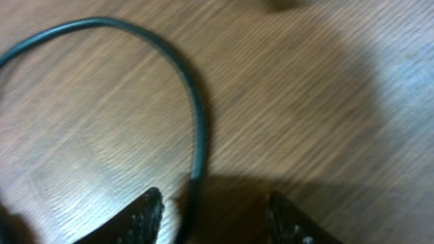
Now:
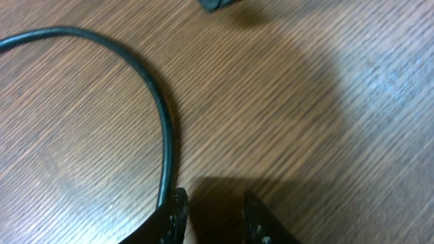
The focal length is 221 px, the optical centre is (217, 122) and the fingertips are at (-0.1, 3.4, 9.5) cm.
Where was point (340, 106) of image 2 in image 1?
[377, 99]
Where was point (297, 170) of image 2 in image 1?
[330, 163]
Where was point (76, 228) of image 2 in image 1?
[112, 209]
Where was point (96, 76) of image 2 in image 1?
[131, 65]
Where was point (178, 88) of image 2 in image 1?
[210, 79]
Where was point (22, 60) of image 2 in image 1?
[62, 50]
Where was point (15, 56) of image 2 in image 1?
[56, 46]
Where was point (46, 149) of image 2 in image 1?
[85, 134]
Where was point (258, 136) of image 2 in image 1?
[289, 128]
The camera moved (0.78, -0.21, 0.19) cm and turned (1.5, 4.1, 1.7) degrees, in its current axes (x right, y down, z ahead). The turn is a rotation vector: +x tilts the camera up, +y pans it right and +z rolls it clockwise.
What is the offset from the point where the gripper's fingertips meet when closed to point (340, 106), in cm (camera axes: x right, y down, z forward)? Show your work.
In image 1: (377, 99)
Lens distortion: small
Corrected for the turn = (377, 99) rotated by (-1.5, -4.1, -1.7) degrees = (353, 102)
Disparity in x = 353 - 340 = 13 px
Pixels from centre = 353 - 217 = 136 px
Depth = (focal length · move right - pixels from centre · move ahead) / disparity = (221 · 0.78 - 136 · 0.19) / 13 = (172.38 - 25.84) / 13 = 146.54 / 13 = 11.3 cm
Right of the camera = (x - centre x) · depth / focal length = (340 - 217) · 11.3 / 221 = 6.3 cm
Down from the camera = (y - centre y) · depth / focal length = (106 - 122) · 11.3 / 221 = -0.8 cm
Offset = (right, down, depth) - fingertips = (6.3, -0.8, 11.3) - (-0.1, 3.4, 9.5) = (6.4, -4.2, 1.8) cm
Would closing now pinch that exact spot? no
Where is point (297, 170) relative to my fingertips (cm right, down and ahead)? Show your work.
In image 1: (330, 163)
Lens distortion: small, but the shift is too small to rely on once the turn is undone
Depth by eye ≈ 10.1 cm
Right of the camera = (x - centre x) · depth / focal length = (297 - 217) · 10.1 / 221 = 3.7 cm
Down from the camera = (y - centre y) · depth / focal length = (170 - 122) · 10.1 / 221 = 2.2 cm
Offset = (right, down, depth) - fingertips = (3.7, 2.2, 10.1) - (-0.1, 3.4, 9.5) = (3.8, -1.2, 0.6) cm
Would closing now pinch that exact spot? maybe
